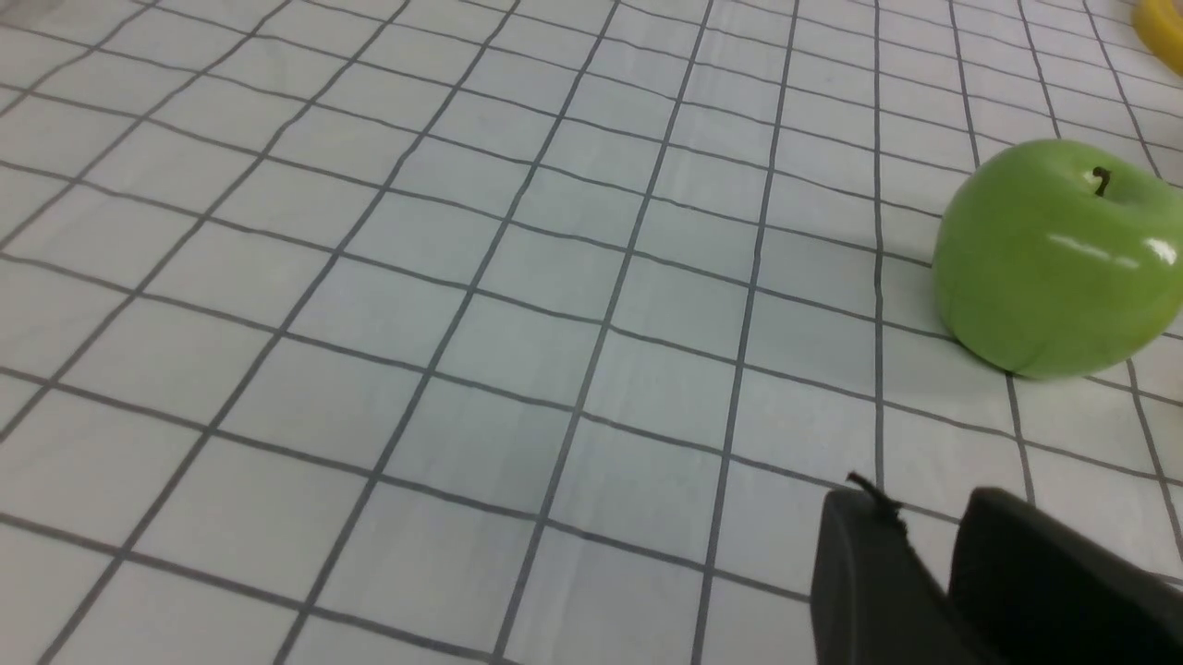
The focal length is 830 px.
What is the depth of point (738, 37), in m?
0.442
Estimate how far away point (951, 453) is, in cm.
26.7
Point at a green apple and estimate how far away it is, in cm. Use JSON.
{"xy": [1057, 266], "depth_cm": 26.3}
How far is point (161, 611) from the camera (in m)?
0.195
